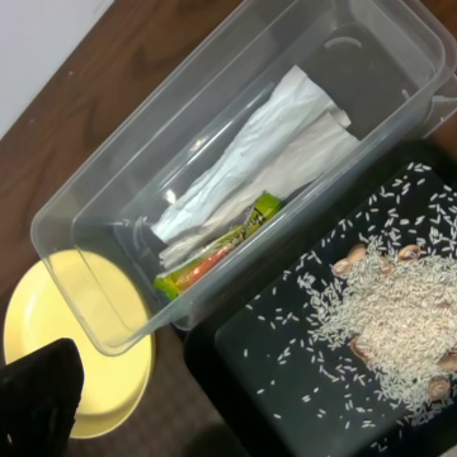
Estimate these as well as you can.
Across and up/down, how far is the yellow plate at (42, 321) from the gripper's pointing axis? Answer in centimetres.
It's 26.0 centimetres to the left and 20.8 centimetres down.
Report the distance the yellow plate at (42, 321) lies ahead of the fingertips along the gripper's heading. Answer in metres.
Roughly 0.289 metres ahead of the tips.
